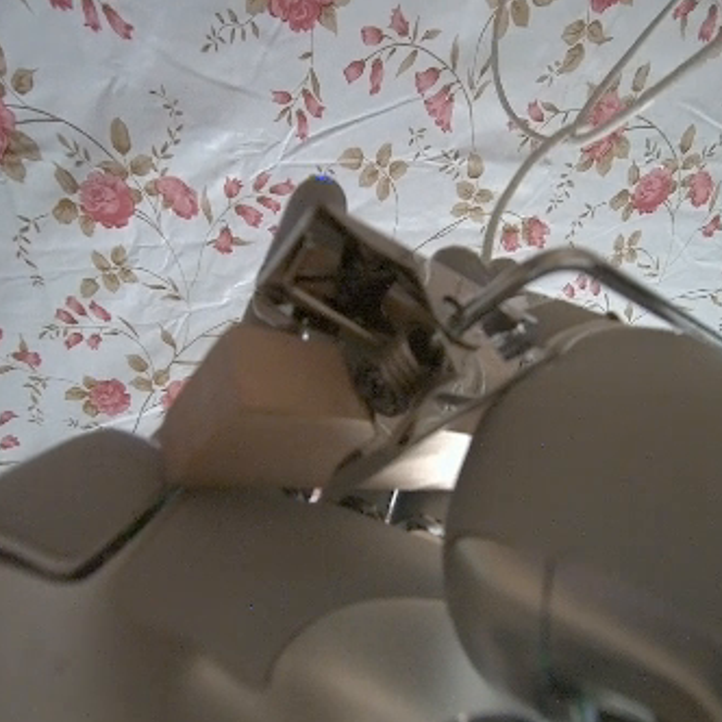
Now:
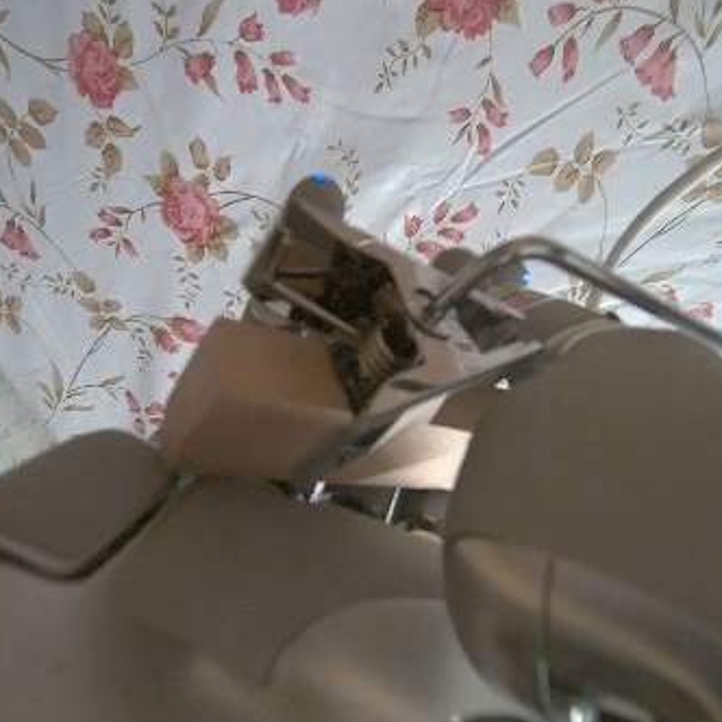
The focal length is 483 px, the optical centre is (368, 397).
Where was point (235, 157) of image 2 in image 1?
[40, 73]
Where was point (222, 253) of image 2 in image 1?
[18, 172]
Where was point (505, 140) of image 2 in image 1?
[320, 130]
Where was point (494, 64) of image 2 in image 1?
[315, 60]
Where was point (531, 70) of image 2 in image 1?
[345, 76]
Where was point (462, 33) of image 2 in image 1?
[287, 23]
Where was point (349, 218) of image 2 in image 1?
[168, 167]
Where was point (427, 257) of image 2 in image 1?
[245, 220]
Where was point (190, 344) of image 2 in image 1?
out of view
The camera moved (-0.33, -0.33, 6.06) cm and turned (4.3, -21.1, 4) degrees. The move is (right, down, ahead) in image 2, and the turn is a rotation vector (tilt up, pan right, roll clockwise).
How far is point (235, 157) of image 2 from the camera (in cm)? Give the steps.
Same point in image 1: (40, 73)
Lens distortion: small, but non-square pixels can throw off triangulation
Depth by eye ≈ 42.9 cm
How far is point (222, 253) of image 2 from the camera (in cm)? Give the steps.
Same point in image 1: (18, 172)
Lens distortion: small, but non-square pixels can throw off triangulation
Depth by eye ≈ 47.4 cm
